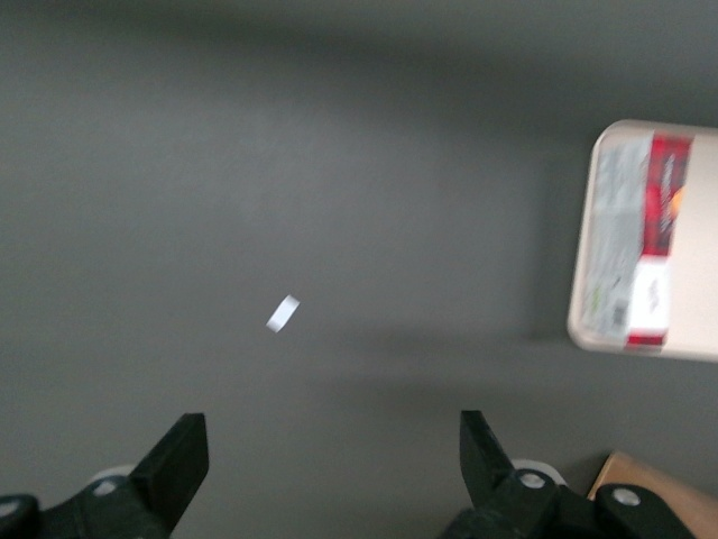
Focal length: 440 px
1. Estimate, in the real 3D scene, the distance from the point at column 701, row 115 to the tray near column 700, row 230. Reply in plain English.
The estimated distance from the tray near column 700, row 230 to the point at column 701, row 115 is 13.7cm.
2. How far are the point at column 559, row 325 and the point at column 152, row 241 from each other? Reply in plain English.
As the crow flies, the point at column 559, row 325 to the point at column 152, row 241 is 50.3cm.
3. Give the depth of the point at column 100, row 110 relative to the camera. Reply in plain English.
The image puts the point at column 100, row 110 at a depth of 49.7cm.
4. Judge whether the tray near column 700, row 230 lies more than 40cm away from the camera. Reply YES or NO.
YES.
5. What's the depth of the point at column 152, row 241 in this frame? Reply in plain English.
The distance from the camera to the point at column 152, row 241 comes out to 51.3cm.
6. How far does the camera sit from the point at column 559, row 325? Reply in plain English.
In camera coordinates, the point at column 559, row 325 has a depth of 53.5cm.
